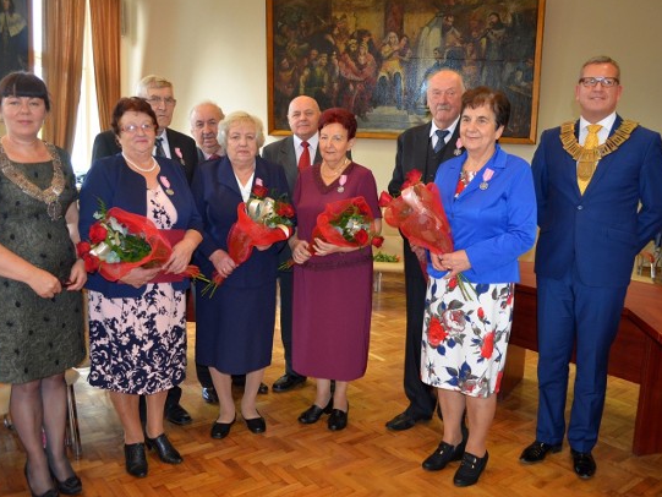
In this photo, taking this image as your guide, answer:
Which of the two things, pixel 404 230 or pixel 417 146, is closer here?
pixel 404 230

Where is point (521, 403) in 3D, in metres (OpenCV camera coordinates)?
(1.19, 0.96, 3.77)

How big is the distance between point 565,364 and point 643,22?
6.19 meters

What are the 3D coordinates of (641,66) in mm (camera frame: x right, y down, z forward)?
(3839, -2244, 7480)

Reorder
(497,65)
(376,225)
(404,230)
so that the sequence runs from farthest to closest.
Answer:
(497,65)
(376,225)
(404,230)

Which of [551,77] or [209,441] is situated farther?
[551,77]

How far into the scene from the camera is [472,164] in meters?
2.59

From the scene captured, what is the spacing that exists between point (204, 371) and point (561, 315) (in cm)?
215

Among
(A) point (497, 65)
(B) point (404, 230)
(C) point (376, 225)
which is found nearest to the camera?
(B) point (404, 230)

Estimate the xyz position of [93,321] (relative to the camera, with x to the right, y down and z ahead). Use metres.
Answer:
(-1.03, 0.32, 2.65)

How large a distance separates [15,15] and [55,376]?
5.53 metres

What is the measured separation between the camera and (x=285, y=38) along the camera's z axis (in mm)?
7840

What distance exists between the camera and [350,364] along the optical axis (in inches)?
125

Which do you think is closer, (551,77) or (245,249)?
(245,249)

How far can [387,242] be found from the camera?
731cm

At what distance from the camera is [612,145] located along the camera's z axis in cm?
266

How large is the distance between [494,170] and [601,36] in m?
6.06

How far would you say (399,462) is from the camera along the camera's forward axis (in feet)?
9.79

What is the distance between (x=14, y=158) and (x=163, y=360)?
3.44ft

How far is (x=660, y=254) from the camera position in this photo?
739 centimetres

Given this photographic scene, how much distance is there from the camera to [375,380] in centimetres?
417

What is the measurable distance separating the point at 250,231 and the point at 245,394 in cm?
103

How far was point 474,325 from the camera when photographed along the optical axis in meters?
2.54
